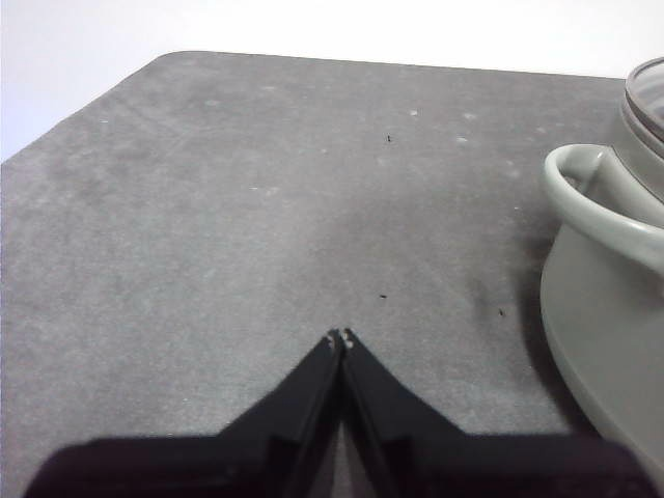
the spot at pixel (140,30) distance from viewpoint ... 0.706 m.
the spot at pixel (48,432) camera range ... 0.217 m.
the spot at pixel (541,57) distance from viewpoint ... 0.692 m.
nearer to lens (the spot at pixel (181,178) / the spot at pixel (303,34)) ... The spot at pixel (181,178).
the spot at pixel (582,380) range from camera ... 0.213 m.
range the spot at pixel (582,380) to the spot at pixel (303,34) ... 0.630 m.
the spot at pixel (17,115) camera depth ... 0.790 m.
